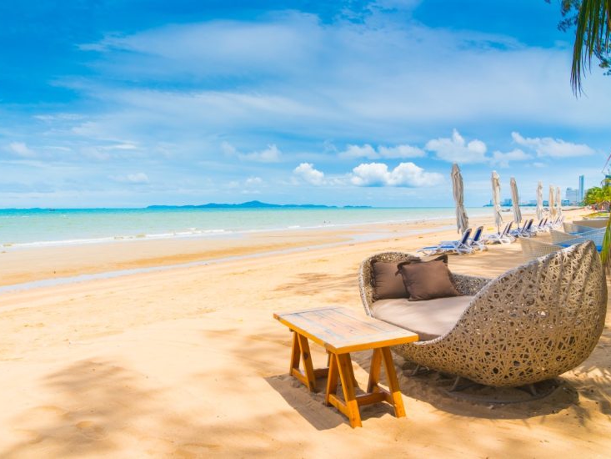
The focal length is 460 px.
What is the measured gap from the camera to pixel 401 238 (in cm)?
2174

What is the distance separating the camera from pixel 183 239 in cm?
2409

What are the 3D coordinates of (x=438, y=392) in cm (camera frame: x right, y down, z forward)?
(96, 117, 330)

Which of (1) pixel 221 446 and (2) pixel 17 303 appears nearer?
(1) pixel 221 446

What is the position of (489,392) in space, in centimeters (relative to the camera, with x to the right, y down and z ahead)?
(129, 114, 322)

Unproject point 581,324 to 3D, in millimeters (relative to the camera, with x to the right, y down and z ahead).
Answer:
(1633, 561, 2734)

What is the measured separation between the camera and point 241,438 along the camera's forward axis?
2.70 meters

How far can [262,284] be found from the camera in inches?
348

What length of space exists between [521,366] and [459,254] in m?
8.72

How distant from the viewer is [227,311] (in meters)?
6.14

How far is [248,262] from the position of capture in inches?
531

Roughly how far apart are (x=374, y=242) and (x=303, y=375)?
1670 cm

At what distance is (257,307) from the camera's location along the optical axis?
6.37 metres

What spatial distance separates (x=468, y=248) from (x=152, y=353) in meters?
9.02

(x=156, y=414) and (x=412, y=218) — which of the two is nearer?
(x=156, y=414)

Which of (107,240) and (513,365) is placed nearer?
(513,365)

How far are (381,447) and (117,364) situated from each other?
2.46m

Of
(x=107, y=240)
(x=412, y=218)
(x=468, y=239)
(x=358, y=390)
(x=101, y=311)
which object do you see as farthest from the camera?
(x=412, y=218)

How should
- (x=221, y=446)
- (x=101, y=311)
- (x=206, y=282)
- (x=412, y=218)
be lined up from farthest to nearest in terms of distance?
(x=412, y=218) → (x=206, y=282) → (x=101, y=311) → (x=221, y=446)

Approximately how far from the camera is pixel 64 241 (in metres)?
23.4

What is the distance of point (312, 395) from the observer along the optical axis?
10.9 feet

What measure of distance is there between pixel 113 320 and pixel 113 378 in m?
2.98

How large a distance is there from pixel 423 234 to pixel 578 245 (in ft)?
70.9
